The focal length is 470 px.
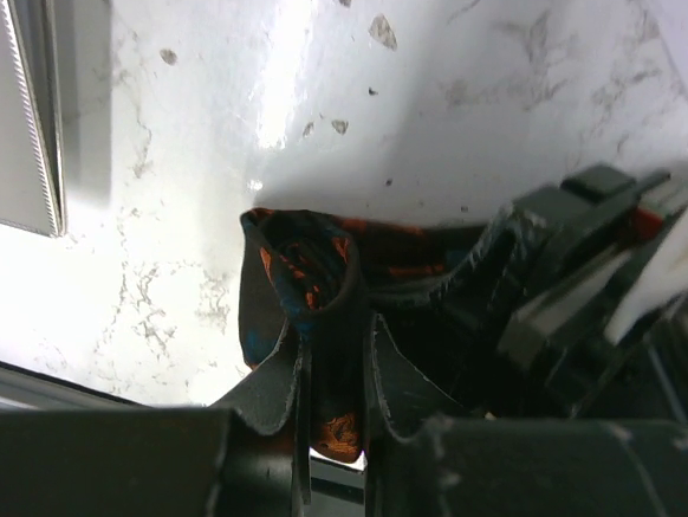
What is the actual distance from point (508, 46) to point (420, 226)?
0.227 ft

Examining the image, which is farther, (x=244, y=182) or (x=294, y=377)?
(x=244, y=182)

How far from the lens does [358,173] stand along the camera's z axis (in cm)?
17.5

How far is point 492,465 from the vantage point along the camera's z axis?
0.031m

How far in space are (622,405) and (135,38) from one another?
18.0cm

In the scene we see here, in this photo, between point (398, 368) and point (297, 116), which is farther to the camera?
point (297, 116)

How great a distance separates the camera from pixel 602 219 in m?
0.093

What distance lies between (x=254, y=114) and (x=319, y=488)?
0.224m

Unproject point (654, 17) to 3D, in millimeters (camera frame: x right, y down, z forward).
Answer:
(94, -73, 140)

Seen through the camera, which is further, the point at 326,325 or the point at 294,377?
the point at 326,325

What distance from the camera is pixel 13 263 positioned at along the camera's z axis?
216 millimetres

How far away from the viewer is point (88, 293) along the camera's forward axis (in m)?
0.220

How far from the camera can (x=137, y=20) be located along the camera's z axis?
0.515 feet

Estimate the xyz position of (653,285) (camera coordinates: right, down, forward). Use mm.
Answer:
(56, 5, 83)

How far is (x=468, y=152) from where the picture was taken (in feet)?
0.547

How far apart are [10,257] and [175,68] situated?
0.128 meters

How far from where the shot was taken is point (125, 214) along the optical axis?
0.642 ft

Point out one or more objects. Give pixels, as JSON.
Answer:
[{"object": "tie", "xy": [306, 267]}]
